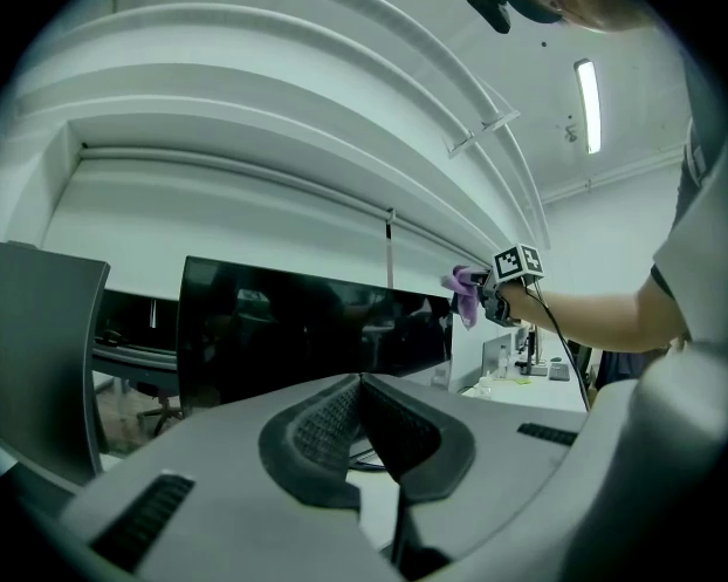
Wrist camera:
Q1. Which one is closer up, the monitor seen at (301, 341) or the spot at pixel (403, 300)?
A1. monitor seen at (301, 341)

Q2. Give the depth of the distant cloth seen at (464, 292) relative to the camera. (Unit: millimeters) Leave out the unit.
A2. 420

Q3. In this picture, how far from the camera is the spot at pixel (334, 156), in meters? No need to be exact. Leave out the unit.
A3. 0.63

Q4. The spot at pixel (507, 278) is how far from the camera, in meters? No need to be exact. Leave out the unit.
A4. 0.29

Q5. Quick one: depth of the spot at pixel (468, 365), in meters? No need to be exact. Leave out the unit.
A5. 1.37

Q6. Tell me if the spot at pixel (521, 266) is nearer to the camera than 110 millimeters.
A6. no

